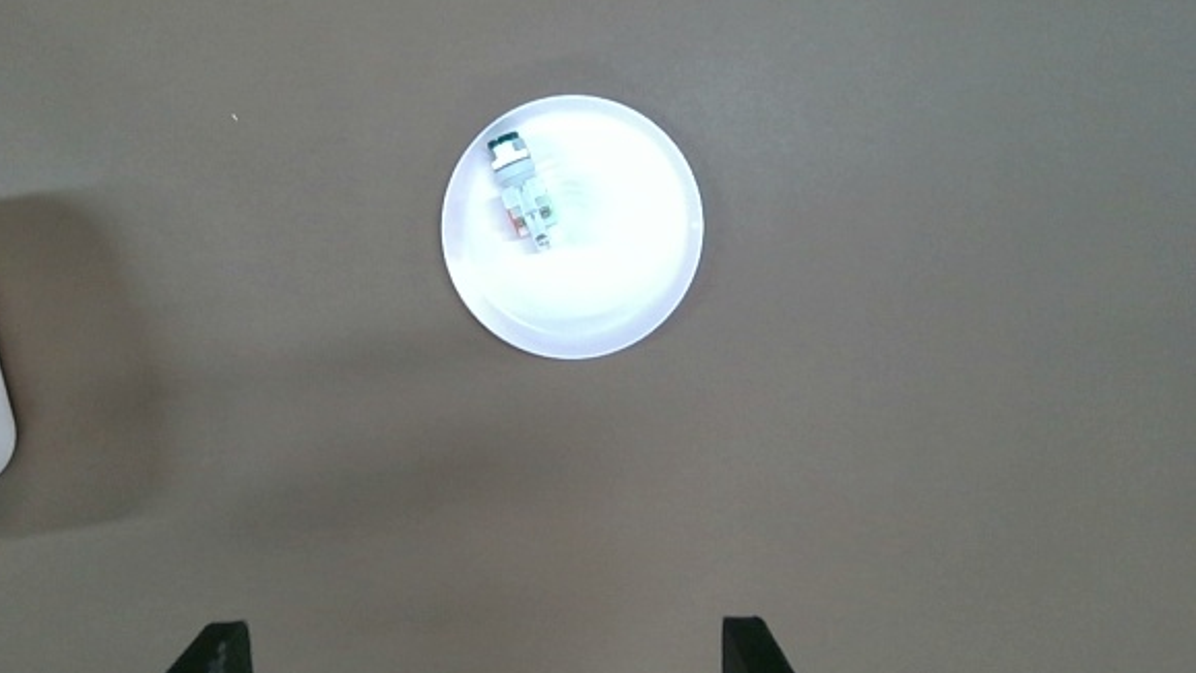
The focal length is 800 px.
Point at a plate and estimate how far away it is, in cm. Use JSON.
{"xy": [614, 269], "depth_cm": 58.1}
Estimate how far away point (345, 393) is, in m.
0.603
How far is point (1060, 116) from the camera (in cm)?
55.5
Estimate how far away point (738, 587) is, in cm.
61.6
